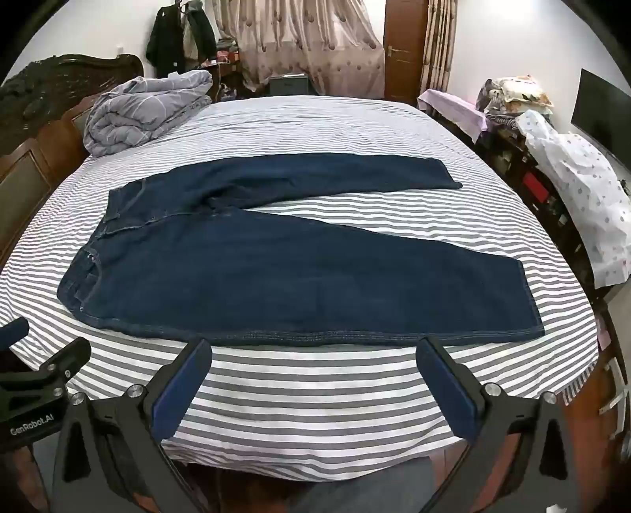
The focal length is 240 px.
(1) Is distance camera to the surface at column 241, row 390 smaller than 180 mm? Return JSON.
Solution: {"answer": false}
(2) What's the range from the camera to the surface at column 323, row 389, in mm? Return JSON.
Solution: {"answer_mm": 237}
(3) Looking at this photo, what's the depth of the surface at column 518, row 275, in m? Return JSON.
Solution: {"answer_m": 0.327}
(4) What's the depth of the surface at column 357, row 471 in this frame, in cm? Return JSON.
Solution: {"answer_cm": 17.7}
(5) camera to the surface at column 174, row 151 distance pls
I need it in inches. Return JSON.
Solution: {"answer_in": 25.8}
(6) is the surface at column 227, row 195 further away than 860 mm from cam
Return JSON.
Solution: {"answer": false}
